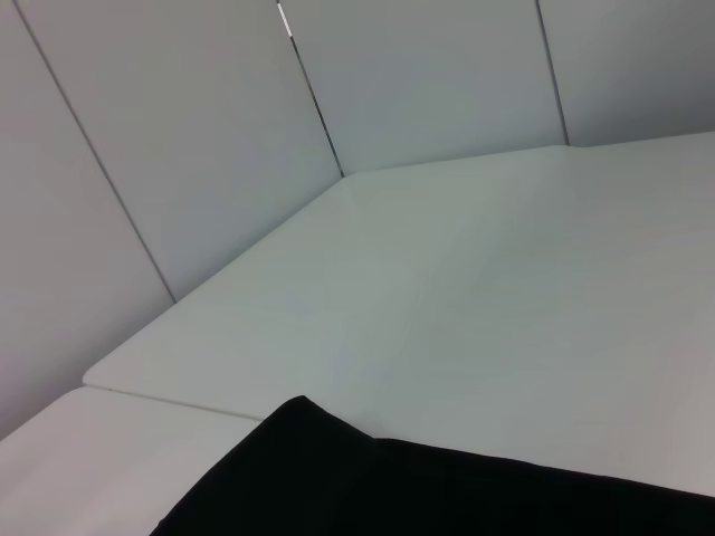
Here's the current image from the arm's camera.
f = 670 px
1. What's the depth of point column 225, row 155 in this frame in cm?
102.0 centimeters
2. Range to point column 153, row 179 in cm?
93.8 centimeters
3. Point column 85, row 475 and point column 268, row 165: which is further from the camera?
point column 268, row 165
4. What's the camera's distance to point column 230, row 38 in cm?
101.2 centimeters
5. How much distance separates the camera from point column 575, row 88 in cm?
89.6 centimeters
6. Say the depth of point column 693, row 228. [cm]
63.4 centimeters
